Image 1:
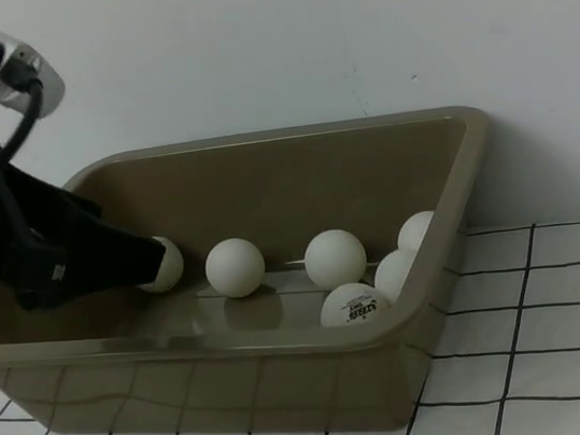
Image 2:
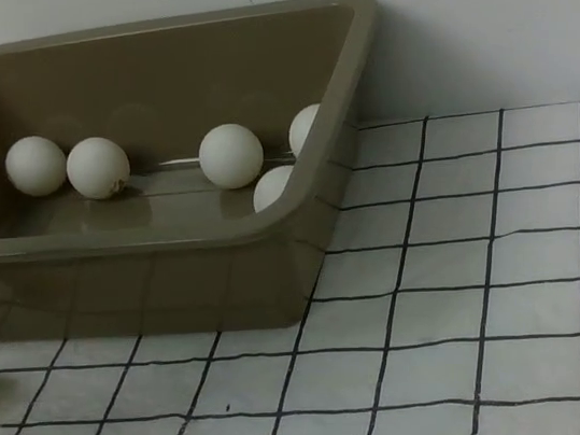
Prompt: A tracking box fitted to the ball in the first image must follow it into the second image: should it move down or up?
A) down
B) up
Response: B)

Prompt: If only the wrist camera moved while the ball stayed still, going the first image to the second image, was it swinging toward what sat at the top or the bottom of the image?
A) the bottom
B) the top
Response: A)

